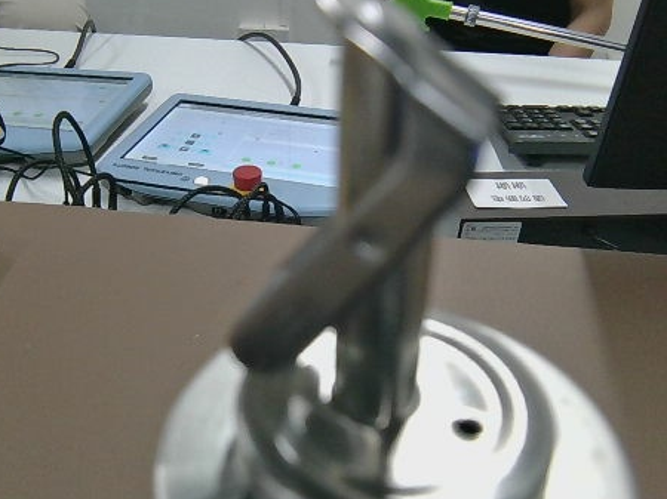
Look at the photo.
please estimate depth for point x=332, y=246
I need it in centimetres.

18 centimetres

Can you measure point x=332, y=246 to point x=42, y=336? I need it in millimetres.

275 millimetres

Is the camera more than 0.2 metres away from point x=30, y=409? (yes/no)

yes

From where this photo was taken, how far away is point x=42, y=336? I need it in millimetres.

389 millimetres

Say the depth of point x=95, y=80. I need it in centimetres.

89 centimetres

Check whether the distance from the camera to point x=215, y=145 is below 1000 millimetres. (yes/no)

yes

